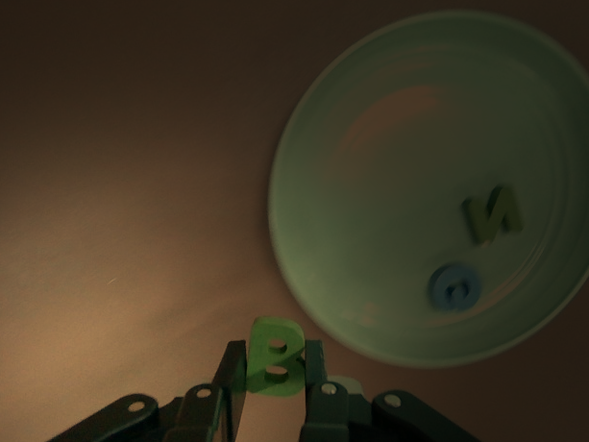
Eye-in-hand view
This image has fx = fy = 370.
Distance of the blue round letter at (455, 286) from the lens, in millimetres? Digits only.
234
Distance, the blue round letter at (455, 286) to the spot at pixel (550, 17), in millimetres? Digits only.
171
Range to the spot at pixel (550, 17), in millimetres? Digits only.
219
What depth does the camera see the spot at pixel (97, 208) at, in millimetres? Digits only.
222
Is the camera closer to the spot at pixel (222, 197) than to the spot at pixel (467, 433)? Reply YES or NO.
NO
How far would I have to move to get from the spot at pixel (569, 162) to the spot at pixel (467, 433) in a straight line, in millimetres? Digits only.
194
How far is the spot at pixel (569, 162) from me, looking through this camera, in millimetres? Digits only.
217
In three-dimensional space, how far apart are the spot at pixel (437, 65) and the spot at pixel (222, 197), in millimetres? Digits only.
145
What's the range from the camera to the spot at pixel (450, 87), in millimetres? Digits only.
214
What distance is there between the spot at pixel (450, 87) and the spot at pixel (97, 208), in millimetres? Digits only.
219
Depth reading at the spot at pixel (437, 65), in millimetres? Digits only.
209
